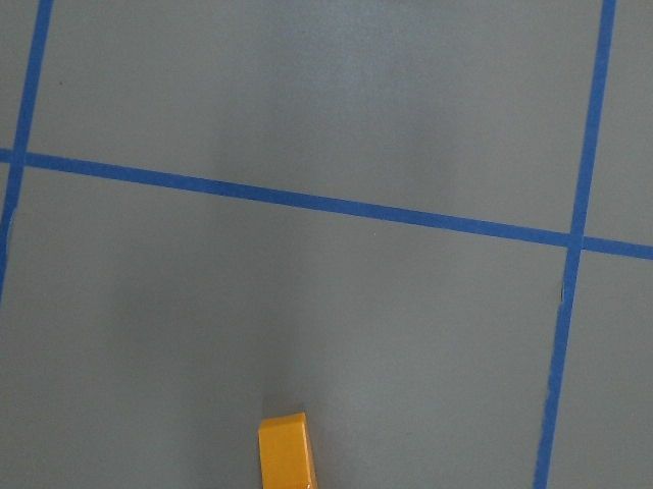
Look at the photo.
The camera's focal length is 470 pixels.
**Question:** What depth does the camera see the spot at pixel (636, 136) at? A rough figure will do. Use a full sentence.
**Answer:** Seen from the camera, the spot at pixel (636, 136) lies at a depth of 34 cm.

**Question:** Compute the depth of the spot at pixel (349, 202) in camera coordinates. A rough figure will do. Use a full sentence.
**Answer:** The spot at pixel (349, 202) appears at a camera distance of 34 cm.

**Question:** What's the depth of the spot at pixel (157, 70) in this frame? A rough figure will do. Use a full sentence.
**Answer:** The z-distance from the camera to the spot at pixel (157, 70) is 34 cm.

**Question:** How far is the spot at pixel (406, 171) from me, looking through this camera? A rough figure will do. Use a full sentence.
**Answer:** The spot at pixel (406, 171) lies at roughly 34 cm from the camera.

**Question:** How far does the camera sit from the spot at pixel (161, 398)? A rough figure will do. Use a full sentence.
**Answer:** The spot at pixel (161, 398) appears at a camera distance of 33 cm.

**Question:** Find the distance between the spot at pixel (287, 20) and the spot at pixel (157, 70). A rough figure will do. Use a full sentence.
**Answer:** Taking depth into account, the spot at pixel (287, 20) and the spot at pixel (157, 70) are 10 cm apart.

**Question:** Not the pixel distance, the real one: how far is the spot at pixel (636, 136) from the spot at pixel (349, 202)? A rough figure will do. Use a full sentence.
**Answer:** A straight line from the spot at pixel (636, 136) to the spot at pixel (349, 202) would be 21 cm long.

